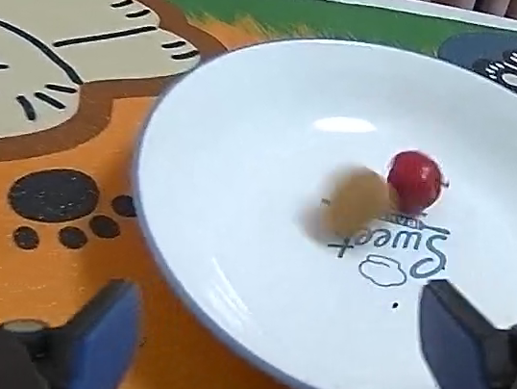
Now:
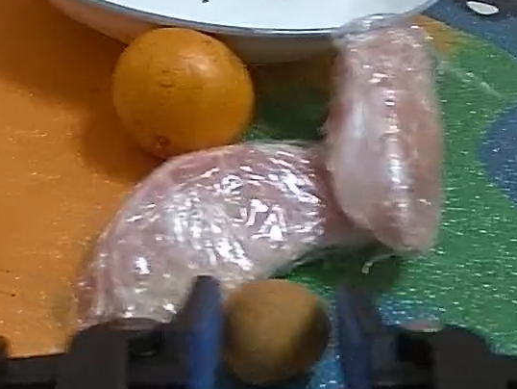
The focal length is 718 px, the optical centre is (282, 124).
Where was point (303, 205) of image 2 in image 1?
out of view
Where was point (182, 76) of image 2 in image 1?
out of view
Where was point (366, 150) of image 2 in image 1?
out of view
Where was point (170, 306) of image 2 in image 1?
out of view
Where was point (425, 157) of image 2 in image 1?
out of view
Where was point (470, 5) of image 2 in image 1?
out of view
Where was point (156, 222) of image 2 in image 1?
out of view
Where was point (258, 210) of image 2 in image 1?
out of view
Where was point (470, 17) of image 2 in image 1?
out of view
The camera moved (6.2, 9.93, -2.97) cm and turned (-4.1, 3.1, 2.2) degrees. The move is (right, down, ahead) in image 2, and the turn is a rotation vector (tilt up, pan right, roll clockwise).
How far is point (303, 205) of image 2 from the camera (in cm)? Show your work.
Match in image 1: out of view, so can't triangulate
Depth ≈ 20.1 cm
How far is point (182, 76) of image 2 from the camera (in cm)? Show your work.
Match in image 1: out of view, so can't triangulate
Depth ≈ 20.7 cm
